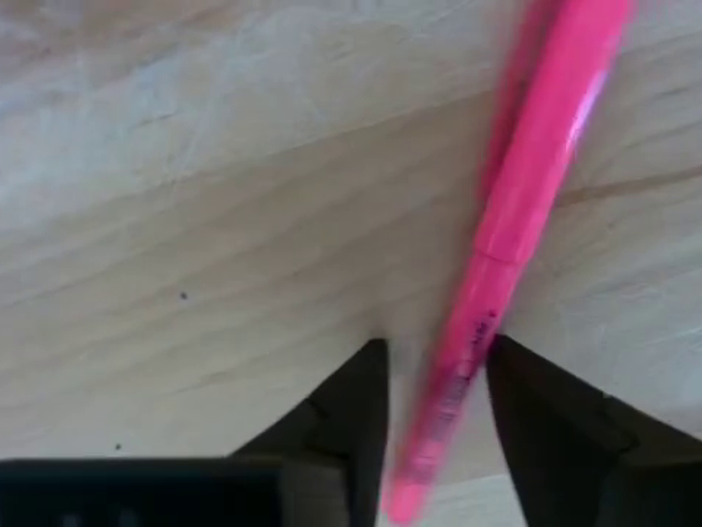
[request] Which is nearer in depth, the pink highlighter @ <534, 161> or the point at <657, 480>?
[reply] point at <657, 480>
[request] please estimate depth for the point at <647, 214>
Answer in meters. Digits only.
[reply] 0.078
[request] The pink highlighter @ <534, 161> from the point at <571, 321>, distance (meters)? Digits only.
[reply] 0.034
[request] From the camera's point of view, is the point at <247, 404> more than 0.072 m away?
[reply] yes
[request] checking depth order, the point at <148, 393> or the point at <571, 321> nearer the camera?
[reply] point at <571, 321>
[request] Now find how far the point at <657, 480> is from the point at <148, 393>. Answer in meters. Digits only.
[reply] 0.099
